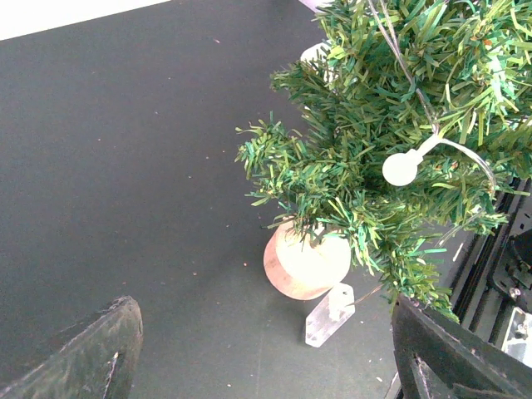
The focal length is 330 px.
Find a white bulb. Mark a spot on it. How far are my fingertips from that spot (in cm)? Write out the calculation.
Where the fingertips would meet: at (269, 315), depth ~ 9.6 cm
White bulb: at (400, 168), depth ~ 15.4 cm
Forward = object depth - fingertip depth = 15.4 - 9.6 = 5.8 cm
Right of the fingertips ~ 6.3 cm
Down from the fingertips ~ -4.9 cm
Distance = sqrt(forward**2 + right**2 + down**2) = sqrt(5.8**2 + 6.3**2 + (-4.9)**2) = 9.9 cm
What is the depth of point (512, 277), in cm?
48.7
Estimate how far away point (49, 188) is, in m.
0.378
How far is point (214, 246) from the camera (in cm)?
39.7
